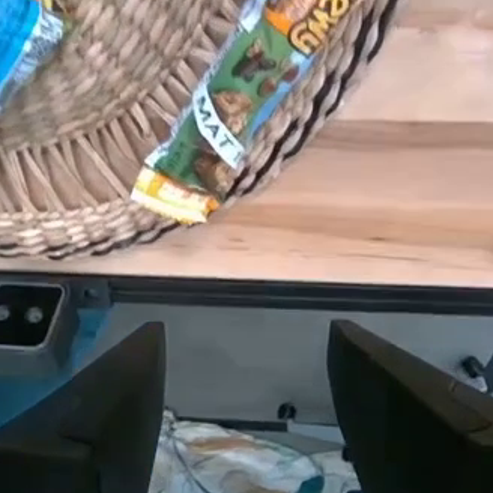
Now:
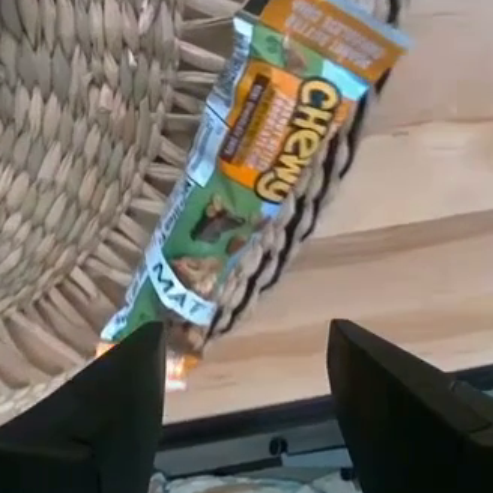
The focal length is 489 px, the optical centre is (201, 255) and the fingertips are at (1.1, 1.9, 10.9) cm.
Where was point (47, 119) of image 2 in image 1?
out of view
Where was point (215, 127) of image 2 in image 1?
out of view
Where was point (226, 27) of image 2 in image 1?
out of view
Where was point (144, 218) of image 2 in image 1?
[198, 66]
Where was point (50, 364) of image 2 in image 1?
[99, 191]
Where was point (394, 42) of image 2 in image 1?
out of view
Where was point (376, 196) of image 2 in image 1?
[399, 87]
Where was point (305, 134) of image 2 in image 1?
out of view
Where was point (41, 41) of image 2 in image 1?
out of view
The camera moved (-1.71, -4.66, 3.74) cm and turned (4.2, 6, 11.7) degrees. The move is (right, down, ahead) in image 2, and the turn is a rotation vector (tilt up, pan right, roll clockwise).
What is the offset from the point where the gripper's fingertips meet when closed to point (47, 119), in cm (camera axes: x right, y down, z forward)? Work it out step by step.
Same point in image 1: out of view, so can't triangulate
Depth ≈ 14.4 cm
Right of the camera = (x - centre x) × depth / focal length = (47 - 201) × 14.4 / 489 = -4.5 cm
Down from the camera = (y - centre y) × depth / focal length = (119 - 255) × 14.4 / 489 = -4.0 cm
From the fingertips = (right, down, depth) - fingertips = (-4.5, -4.0, 14.4) - (1.1, 1.9, 10.9) = (-5.6, -5.9, 3.5) cm
Would closing now pinch that exact spot? no
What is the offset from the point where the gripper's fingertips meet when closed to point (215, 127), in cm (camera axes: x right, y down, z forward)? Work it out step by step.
Same point in image 1: out of view, so can't triangulate
Depth ≈ 13.3 cm
Right of the camera = (x - centre x) × depth / focal length = (215 - 201) × 13.3 / 489 = 0.4 cm
Down from the camera = (y - centre y) × depth / focal length = (127 - 255) × 13.3 / 489 = -3.5 cm
From the fingertips = (right, down, depth) - fingertips = (0.4, -3.5, 13.3) - (1.1, 1.9, 10.9) = (-0.7, -5.4, 2.4) cm
Would closing now pinch that exact spot? no
